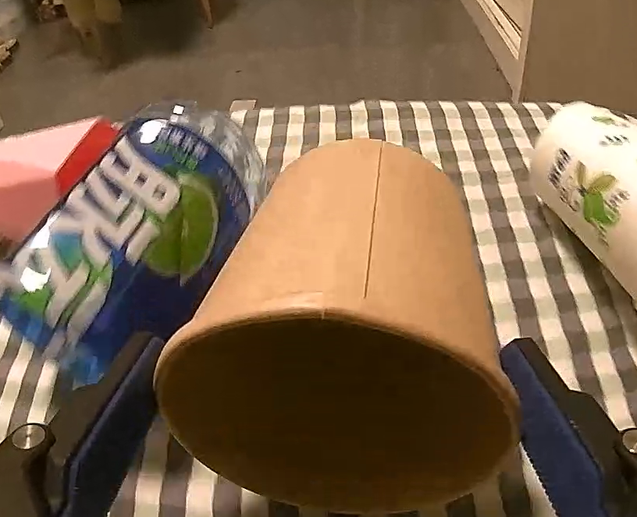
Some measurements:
The estimated depth of the blue-labelled bottle at (115, 231) from the camera is 6 inches.
From the lens, the point at (466, 513) is about 5 inches away.
Of the point at (73, 419) and the white paper cup at (631, 201), the camera is farther from the white paper cup at (631, 201).
In this image, the point at (44, 125) is behind the point at (298, 376) by roughly 46 inches.
